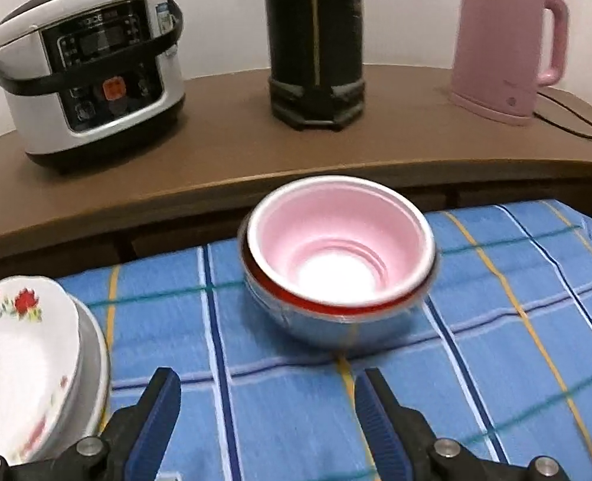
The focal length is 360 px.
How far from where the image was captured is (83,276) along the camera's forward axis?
28.7 centimetres

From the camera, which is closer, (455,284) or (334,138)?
(455,284)

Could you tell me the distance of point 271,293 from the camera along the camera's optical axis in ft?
0.63

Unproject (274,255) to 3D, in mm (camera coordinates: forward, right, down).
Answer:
(248, -15, 10)

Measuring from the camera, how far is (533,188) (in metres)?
0.39

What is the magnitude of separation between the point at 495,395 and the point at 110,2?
0.45 m

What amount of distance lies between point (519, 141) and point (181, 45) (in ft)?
1.82

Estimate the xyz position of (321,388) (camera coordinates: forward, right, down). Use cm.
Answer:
(20.9, 1.7, 9.0)

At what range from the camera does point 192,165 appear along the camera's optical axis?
0.33 m

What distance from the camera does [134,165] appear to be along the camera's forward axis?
342mm

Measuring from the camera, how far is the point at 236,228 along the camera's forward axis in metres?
0.34

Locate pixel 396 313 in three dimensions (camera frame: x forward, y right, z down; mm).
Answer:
(185, 54, 38)

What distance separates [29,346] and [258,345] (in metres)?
0.18

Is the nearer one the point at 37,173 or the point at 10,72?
the point at 10,72

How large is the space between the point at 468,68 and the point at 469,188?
0.21m

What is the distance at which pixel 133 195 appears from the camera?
297 millimetres

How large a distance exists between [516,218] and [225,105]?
385 mm

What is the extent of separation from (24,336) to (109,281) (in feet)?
0.29

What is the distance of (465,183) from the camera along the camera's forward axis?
37.2 centimetres

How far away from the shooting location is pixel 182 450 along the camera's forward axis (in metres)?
0.18

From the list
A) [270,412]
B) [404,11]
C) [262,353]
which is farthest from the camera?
[404,11]

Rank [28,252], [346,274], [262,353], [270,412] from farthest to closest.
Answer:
[28,252] > [346,274] > [262,353] > [270,412]
